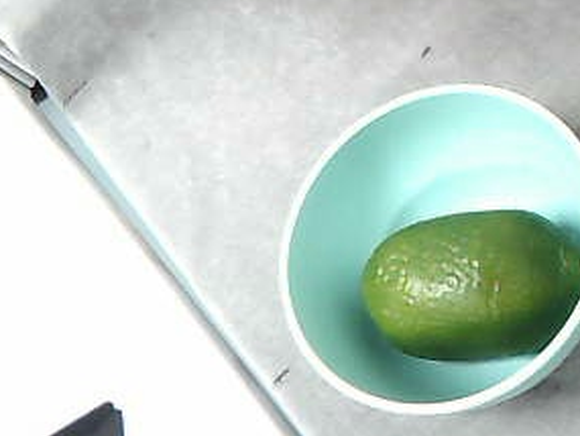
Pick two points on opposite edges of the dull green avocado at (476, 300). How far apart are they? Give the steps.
Actual size ≈ 5.1 cm
Opposite edges: (476, 212), (476, 359)
Apparent size = 359 - 212 = 147 px
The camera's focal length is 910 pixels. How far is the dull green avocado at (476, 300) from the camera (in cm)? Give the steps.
Distance = focal length · actual size / apparent size = 910 · 5.1 / 147 = 31.6 cm
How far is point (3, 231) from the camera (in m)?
0.49
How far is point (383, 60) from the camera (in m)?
0.43
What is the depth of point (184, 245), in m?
0.43
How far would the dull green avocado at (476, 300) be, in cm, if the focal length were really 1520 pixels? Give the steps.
Distance = focal length · actual size / apparent size = 1520 · 5.1 / 147 = 52.7 cm
